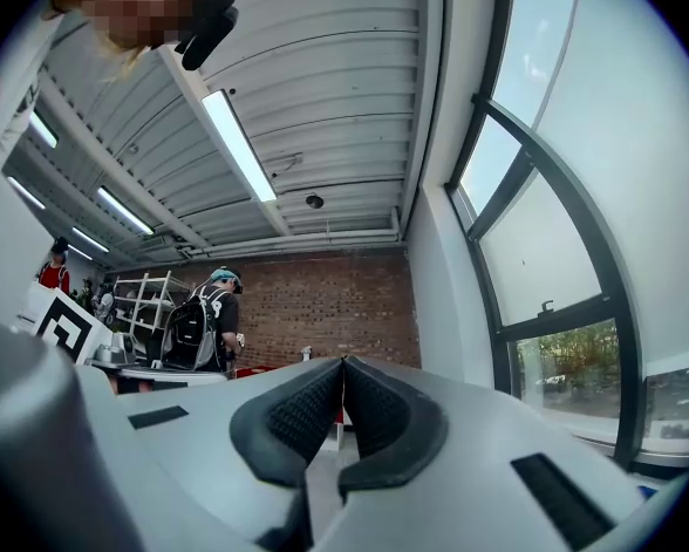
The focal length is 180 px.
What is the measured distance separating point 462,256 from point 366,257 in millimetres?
1521

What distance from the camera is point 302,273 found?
2700 millimetres

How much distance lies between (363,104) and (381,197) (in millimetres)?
1201

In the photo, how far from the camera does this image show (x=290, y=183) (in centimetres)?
200.2

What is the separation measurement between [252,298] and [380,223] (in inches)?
92.37

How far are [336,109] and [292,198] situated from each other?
1285mm

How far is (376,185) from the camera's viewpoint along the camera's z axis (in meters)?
2.06

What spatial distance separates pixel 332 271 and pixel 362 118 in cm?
197.0

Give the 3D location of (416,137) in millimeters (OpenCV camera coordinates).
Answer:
(665, -1260, 1298)

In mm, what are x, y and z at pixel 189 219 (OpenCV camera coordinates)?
(-2705, -941, 2420)

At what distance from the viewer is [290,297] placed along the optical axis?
2575 millimetres

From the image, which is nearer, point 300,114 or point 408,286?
point 300,114

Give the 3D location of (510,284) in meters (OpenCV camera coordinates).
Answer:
(1.107, 0.071, 0.938)

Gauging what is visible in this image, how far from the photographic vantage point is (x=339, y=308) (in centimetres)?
243.2

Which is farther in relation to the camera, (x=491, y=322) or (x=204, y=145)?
(x=204, y=145)

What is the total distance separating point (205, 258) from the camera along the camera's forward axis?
285.8cm

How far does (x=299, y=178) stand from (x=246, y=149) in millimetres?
787

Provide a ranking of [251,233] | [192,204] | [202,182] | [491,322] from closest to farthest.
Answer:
[491,322] < [202,182] < [192,204] < [251,233]

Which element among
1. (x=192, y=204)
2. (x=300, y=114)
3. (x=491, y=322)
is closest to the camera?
(x=491, y=322)

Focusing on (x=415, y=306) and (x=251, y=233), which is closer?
(x=415, y=306)

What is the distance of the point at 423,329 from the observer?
1974mm

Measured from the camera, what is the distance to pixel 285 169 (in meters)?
1.78

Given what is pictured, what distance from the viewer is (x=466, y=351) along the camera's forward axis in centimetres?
105.6
